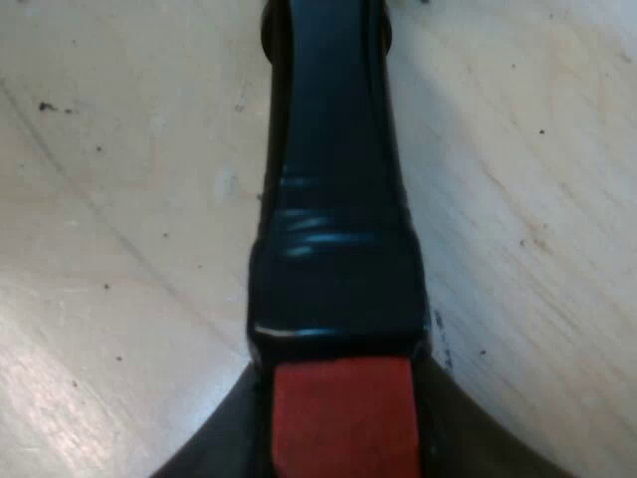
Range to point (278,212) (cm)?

9.1 cm

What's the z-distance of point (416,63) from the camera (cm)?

16.7 cm

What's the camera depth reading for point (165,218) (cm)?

15.2 cm

